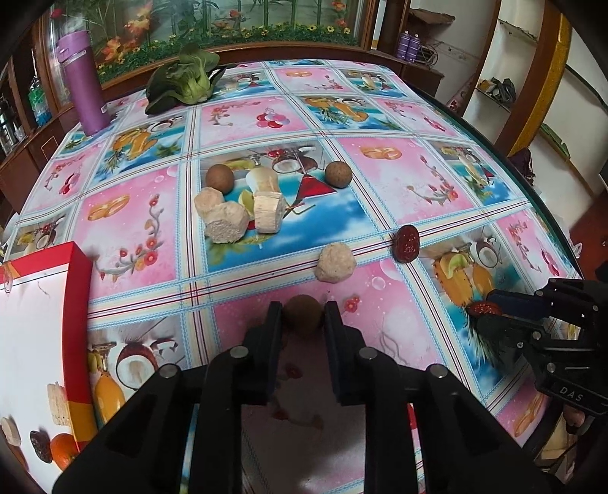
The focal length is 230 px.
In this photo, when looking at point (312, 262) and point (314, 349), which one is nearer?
point (314, 349)

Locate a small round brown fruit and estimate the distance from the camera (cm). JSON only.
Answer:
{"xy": [302, 309], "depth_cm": 11.6}

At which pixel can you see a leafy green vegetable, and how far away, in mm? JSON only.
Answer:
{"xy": [186, 82], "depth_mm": 241}

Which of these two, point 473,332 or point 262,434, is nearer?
point 262,434

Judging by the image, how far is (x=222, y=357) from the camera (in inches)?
2.92

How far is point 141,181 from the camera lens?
0.182 metres

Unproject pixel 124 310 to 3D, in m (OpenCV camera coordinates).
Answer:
(-0.117, 0.040, 0.118)

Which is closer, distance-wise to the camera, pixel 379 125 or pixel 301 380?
pixel 301 380

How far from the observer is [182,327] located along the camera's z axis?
0.119 meters

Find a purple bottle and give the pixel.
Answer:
[85, 83]

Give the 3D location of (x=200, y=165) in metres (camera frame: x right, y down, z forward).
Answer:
(-0.096, -0.081, 0.196)

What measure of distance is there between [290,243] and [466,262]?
14.8cm

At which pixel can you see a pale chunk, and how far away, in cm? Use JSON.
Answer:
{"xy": [336, 262], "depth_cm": 13.6}

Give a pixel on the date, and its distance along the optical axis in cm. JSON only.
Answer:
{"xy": [484, 309], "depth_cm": 12.8}

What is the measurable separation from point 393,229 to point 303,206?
0.072m

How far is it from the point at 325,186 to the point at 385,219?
2.24 inches

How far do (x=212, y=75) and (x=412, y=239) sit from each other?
0.382 meters

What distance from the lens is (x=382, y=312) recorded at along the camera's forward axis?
13.4cm

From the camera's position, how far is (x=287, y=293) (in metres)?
0.137

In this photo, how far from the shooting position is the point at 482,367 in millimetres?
112

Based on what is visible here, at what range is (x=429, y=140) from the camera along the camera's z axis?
0.902 ft

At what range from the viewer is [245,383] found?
68 millimetres

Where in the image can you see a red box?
(78, 273)
